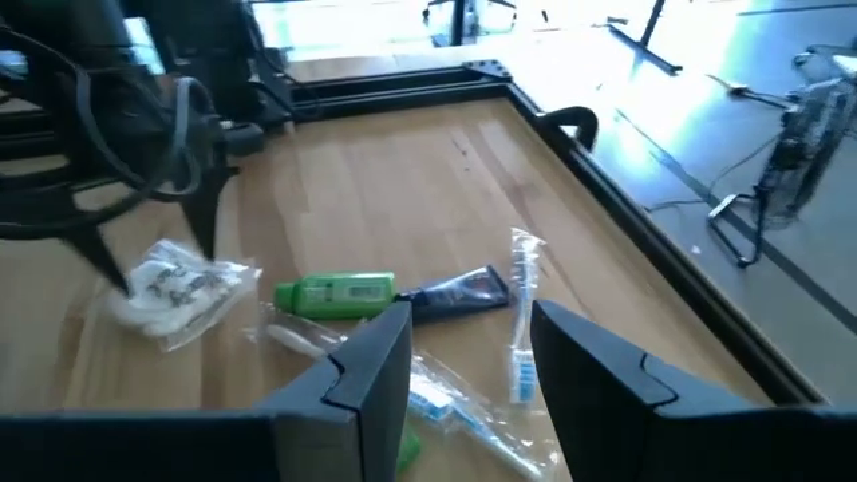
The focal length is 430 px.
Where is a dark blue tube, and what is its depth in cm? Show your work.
Pixel: (462, 291)
Endpoints: (448, 281), (459, 316)
Span in the image = √((459 − 448)² + (316 − 281)²) = 37 px
Physical span ≈ 3.1 cm
Depth = focal length × physical span / span in the image = 430 × 3.1 / 37 = 36.0 cm
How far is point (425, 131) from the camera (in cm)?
55.8
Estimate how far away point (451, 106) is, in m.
0.61
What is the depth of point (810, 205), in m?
1.83
